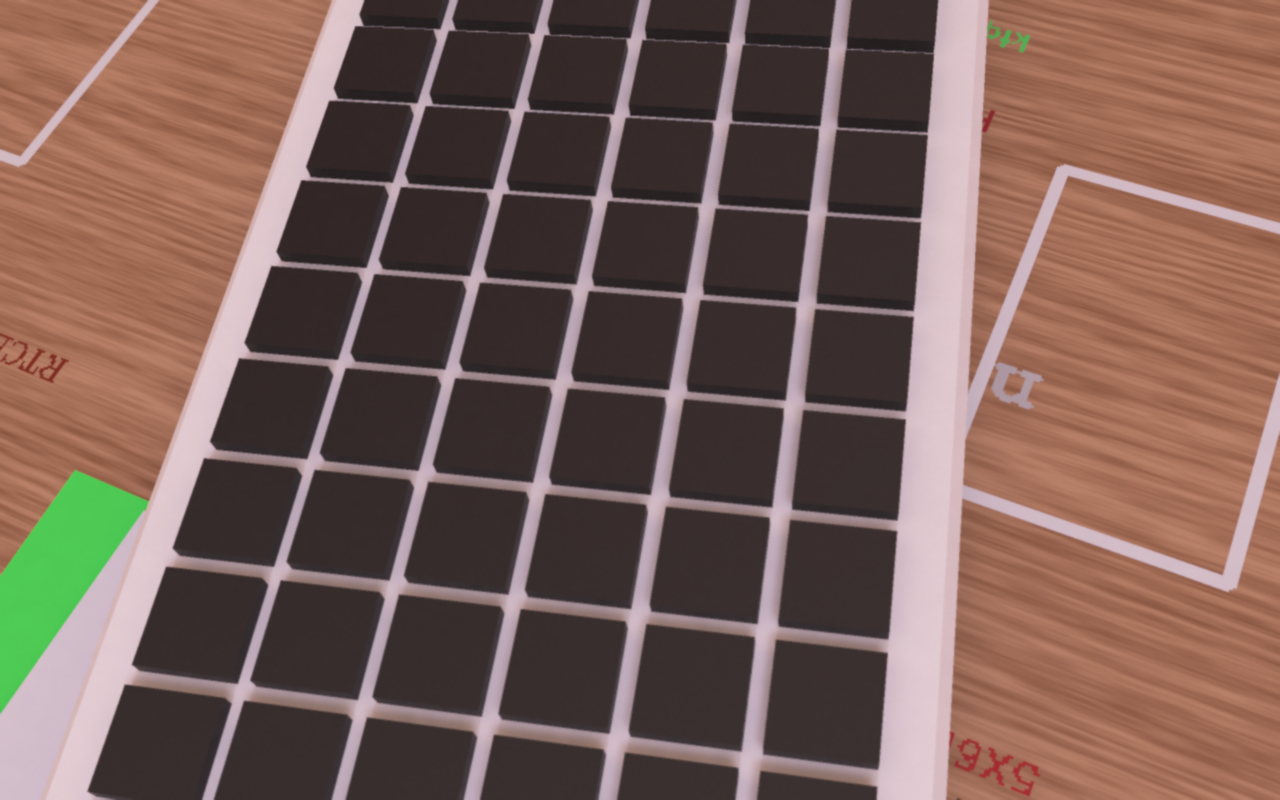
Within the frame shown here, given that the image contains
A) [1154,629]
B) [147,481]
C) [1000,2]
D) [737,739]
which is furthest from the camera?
[1000,2]

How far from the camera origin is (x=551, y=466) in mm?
214

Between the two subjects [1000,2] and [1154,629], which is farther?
[1000,2]

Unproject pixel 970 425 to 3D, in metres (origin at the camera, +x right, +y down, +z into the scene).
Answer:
(0.056, 0.004, 0.232)

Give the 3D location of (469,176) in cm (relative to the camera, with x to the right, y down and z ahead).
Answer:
(-3.1, -4.0, 24.5)

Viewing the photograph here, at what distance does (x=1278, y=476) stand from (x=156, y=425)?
0.194m

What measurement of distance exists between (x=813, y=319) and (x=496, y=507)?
0.200 ft

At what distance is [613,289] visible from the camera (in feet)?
0.765

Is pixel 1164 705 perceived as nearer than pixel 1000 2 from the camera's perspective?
Yes

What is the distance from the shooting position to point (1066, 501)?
0.734ft

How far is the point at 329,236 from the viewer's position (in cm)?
24.1

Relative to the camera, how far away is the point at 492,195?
24.6 cm

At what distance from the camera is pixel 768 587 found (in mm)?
204

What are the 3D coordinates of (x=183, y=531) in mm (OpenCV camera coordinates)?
(-72, 21, 215)

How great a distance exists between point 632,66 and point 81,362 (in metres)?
0.118

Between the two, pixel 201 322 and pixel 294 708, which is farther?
pixel 201 322

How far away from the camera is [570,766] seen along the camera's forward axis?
191 millimetres

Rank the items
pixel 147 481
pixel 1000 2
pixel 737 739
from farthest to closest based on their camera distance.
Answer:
pixel 1000 2 > pixel 147 481 > pixel 737 739

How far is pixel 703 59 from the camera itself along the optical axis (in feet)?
0.829

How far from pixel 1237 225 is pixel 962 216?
5.4cm

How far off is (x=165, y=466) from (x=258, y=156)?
8.0 centimetres

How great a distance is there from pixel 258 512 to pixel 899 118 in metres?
0.128

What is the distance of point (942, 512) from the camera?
20.7cm
